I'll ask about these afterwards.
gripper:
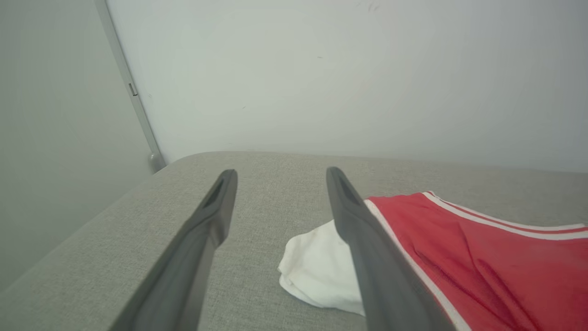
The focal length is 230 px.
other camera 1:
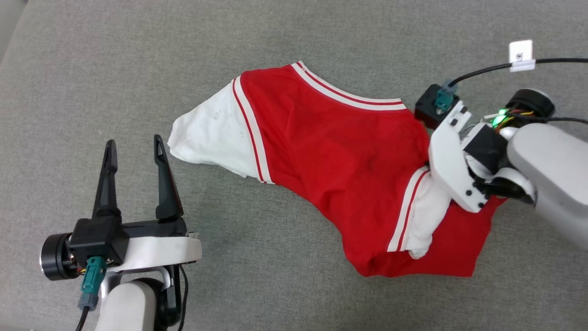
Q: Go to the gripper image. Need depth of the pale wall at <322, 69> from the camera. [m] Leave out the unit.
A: 0.520
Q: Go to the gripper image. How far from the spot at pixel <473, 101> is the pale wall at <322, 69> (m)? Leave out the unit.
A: 0.340
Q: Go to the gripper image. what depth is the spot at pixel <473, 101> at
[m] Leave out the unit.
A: 0.476
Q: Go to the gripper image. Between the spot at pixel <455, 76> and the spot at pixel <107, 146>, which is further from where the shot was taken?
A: spot at pixel <107, 146>
